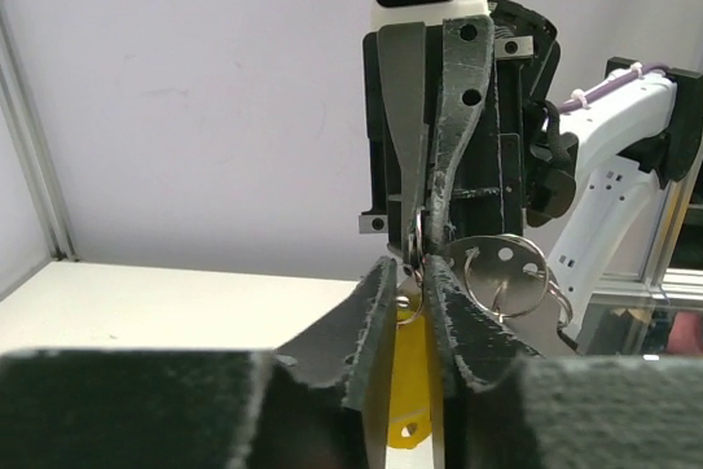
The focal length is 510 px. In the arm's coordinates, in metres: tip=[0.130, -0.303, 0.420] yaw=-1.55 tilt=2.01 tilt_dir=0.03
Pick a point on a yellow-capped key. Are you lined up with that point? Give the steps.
Yellow-capped key: pixel (409, 419)
Where the gripper would land if lowered vertically: (411, 296)
Offset right in the picture ≈ 0.000 m
Offset up in the picture ≈ -0.007 m
Picture right, in the arm's axes = (cos(yaw), sin(yaw)) = (cos(-1.55), sin(-1.55)) = (0.021, -1.000)
Picture up, in the arm's axes = (-sin(yaw), cos(yaw)) = (1.000, 0.021)
Move = offset right × picture right + offset up × picture up = 0.000 × (0.021, -1.000) + (-0.007) × (1.000, 0.021) = (-0.007, 0.000) m
Goal = tip + move = (0.130, -0.303) + (-0.007, 0.000) = (0.123, -0.303) m
Length of the move = √((-0.007)² + 0.000²) = 0.007 m
Lined up (within 0.02 m)? 0.007 < 0.02, so yes
